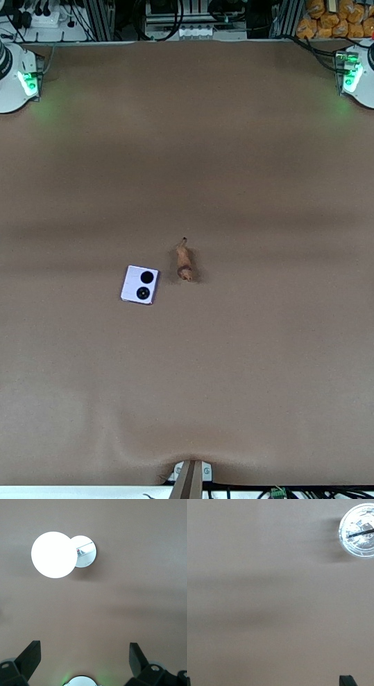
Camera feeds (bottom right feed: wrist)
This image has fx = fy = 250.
Prompt: How far are the surface at <345, 642> and the surface at <241, 517> from each other?
Response: 40.1 cm

Prompt: Along the viewing direction, how far away is the surface at <241, 517>?
Response: 59.9 cm

Prompt: Find the depth of the surface at <313, 615>.
Response: 63.2 cm

Prompt: Compute the depth of the surface at <296, 625> in camera coordinates.
Response: 64.1 cm

